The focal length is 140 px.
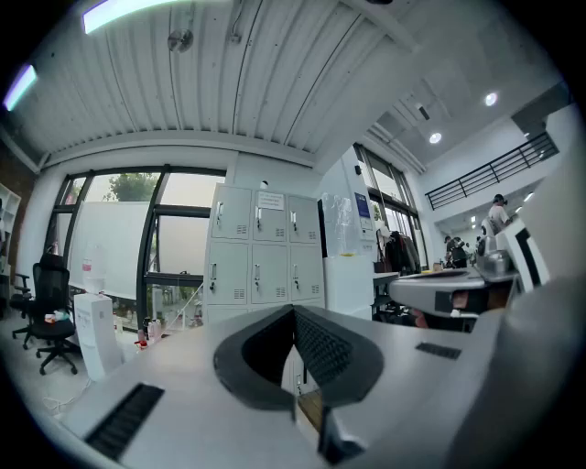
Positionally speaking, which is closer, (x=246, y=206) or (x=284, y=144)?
(x=246, y=206)

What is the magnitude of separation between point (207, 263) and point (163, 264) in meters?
1.16

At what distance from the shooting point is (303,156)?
1.88 meters

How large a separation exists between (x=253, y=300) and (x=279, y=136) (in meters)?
1.99

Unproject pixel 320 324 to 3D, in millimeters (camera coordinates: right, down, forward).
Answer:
(18, 54, 75)

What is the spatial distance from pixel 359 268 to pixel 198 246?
184.4 cm

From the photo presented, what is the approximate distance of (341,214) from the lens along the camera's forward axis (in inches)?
56.35

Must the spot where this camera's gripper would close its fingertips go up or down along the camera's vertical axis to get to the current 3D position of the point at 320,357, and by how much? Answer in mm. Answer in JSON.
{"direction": "down", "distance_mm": 22}

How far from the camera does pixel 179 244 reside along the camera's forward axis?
145.0 cm

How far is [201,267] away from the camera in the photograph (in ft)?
4.95

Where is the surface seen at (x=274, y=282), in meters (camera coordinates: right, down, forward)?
(-0.128, 0.330, 0.972)

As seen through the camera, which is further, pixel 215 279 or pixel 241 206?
pixel 241 206

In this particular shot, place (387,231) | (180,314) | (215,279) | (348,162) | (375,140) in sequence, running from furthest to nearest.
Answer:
(375,140) > (348,162) > (387,231) > (180,314) > (215,279)

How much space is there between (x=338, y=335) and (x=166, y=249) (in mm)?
2068

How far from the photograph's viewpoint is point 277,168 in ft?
5.94

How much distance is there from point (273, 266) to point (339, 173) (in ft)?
6.90

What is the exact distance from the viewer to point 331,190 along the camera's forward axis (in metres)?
2.08

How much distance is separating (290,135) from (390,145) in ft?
14.00

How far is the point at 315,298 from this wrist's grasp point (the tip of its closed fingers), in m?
1.06

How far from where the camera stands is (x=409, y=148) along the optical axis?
361.7 centimetres

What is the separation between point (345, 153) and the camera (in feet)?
8.35

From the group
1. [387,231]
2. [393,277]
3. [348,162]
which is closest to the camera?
[393,277]

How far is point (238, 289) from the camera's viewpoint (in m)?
0.87

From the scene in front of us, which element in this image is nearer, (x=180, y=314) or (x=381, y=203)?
(x=180, y=314)

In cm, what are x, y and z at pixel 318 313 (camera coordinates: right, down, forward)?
(1.9, 5.6, 9.3)

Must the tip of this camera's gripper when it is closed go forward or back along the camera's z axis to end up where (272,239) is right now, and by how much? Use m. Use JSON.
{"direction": "forward", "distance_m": 0.935}

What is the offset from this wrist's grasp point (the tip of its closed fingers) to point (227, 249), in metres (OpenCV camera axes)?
(-0.453, 0.033, 0.796)
